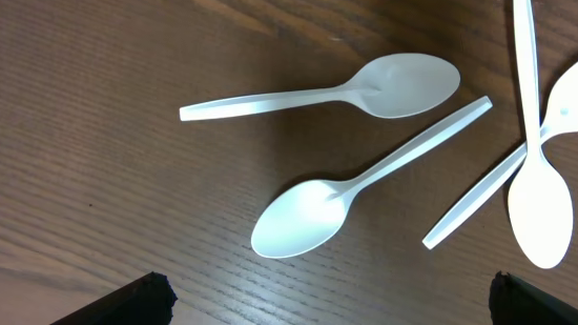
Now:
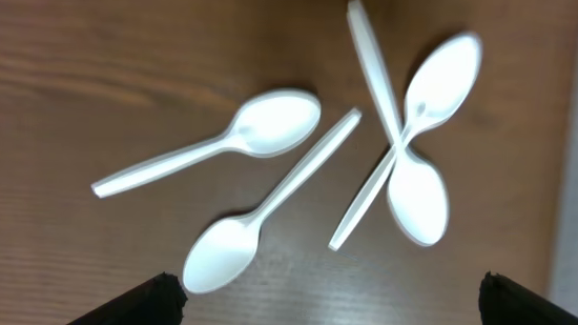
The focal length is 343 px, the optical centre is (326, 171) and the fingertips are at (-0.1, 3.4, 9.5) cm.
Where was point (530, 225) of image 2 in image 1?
out of view
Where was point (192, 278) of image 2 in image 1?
[261, 238]
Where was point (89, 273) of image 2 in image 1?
[142, 206]
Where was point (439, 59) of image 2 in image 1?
out of view
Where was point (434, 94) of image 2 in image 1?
out of view
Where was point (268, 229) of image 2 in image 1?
[359, 204]
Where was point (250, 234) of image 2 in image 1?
[340, 205]
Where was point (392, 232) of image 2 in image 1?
[500, 244]
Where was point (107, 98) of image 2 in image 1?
[227, 19]
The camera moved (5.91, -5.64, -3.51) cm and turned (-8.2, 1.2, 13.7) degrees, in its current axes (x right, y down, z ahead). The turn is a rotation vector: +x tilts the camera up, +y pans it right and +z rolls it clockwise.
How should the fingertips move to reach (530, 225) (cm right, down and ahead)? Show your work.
In image 1: out of view, so can't triangulate
Depth ≈ 25.7 cm
Right of the camera = (x − centre x) × depth / focal length = (530 − 326) × 25.7 / 343 = 15.3 cm
Down from the camera = (y − centre y) × depth / focal length = (225 − 171) × 25.7 / 343 = 4.0 cm
Offset = (right, down, depth) − fingertips = (15.3, 4.0, 25.7) − (-0.1, 3.4, 9.5) = (15.4, 0.6, 16.2) cm
Is that point where the fingertips would close? no
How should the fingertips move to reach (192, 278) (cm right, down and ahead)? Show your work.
In image 1: (261, 238)
Lens distortion: small
With the camera's turn undone = (261, 238) rotated by (8.2, -1.2, -13.7) degrees = (267, 203)
Shift in x = 267 − 192 = 75 px
Pixels from centre = 267 − 326 = -59 px
Depth = (focal length × move right − pixels from centre × move ahead) / shift = (343 × 5.91 − (-59) × (-3.51)) / 75 = (2027.13 − 207.09) / 75 = 1820.04 / 75 = 24.3 cm
Right of the camera = (x − centre x) × depth / focal length = (192 − 326) × 24.3 / 343 = -9.5 cm
Down from the camera = (y − centre y) × depth / focal length = (278 − 171) × 24.3 / 343 = 7.6 cm
Offset = (right, down, depth) − fingertips = (-9.5, 7.6, 24.3) − (-0.1, 3.4, 9.5) = (-9.4, 4.2, 14.8) cm
Is that point where the fingertips would close? no
